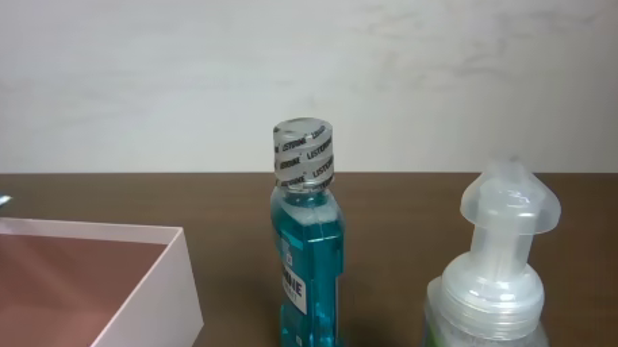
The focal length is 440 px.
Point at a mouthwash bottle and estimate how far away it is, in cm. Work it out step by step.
Position in the image: (306, 209)
Edges: (281, 259), (342, 254)
Apparent size = √((342 - 281)² + (259 - 254)²) = 61 px
Real size ≈ 3.5 cm
Depth = focal length · real size / apparent size = 440 · 3.5 / 61 = 25.2 cm
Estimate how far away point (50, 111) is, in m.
0.640
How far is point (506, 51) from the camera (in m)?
0.516
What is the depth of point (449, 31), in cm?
51.4
